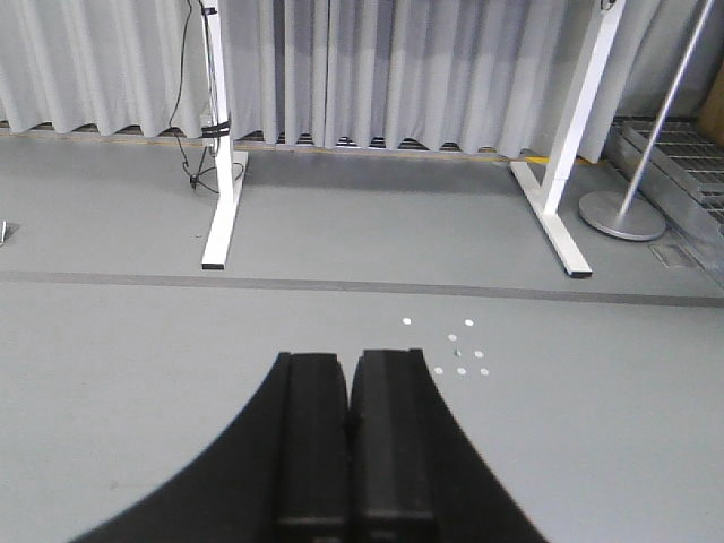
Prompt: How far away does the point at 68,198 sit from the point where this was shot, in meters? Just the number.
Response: 1.78

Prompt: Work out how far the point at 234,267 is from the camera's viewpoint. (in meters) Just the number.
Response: 1.55

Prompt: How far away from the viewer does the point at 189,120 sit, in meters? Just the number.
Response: 2.09

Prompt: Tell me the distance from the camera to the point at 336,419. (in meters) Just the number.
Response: 0.11

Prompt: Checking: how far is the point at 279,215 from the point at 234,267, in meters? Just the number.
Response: 0.30

